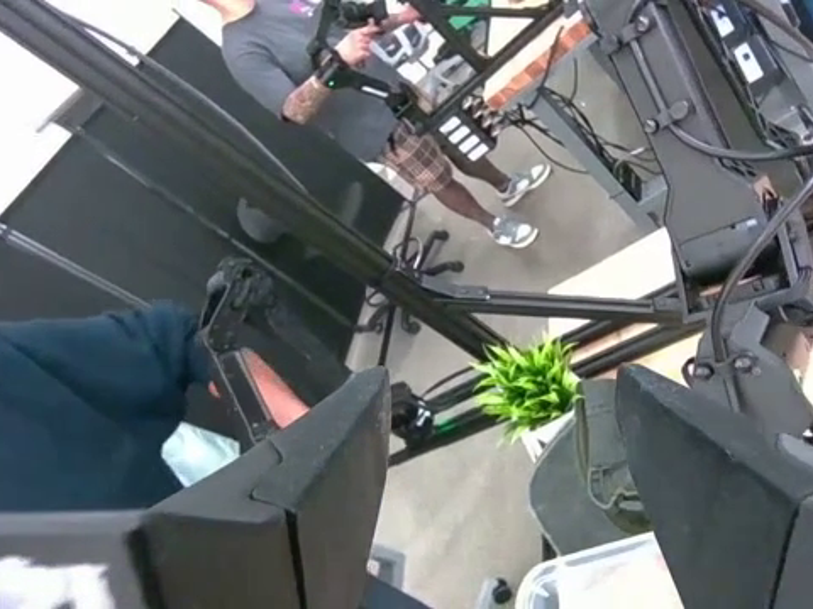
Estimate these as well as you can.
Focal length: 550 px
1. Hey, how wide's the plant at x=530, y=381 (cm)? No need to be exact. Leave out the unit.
12
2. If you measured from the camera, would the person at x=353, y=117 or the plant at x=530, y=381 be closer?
plant
